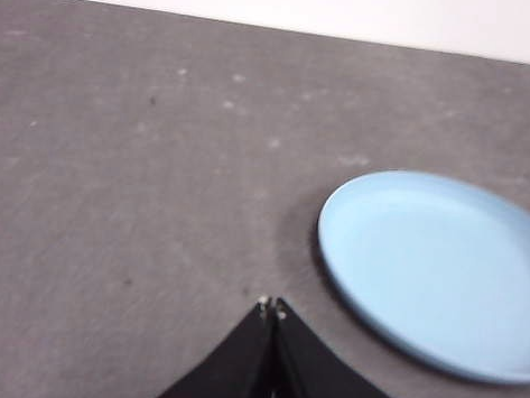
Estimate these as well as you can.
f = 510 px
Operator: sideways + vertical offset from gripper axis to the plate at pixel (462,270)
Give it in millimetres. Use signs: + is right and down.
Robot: (+142, +103)
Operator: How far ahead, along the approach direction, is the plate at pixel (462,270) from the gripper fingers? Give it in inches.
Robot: 9
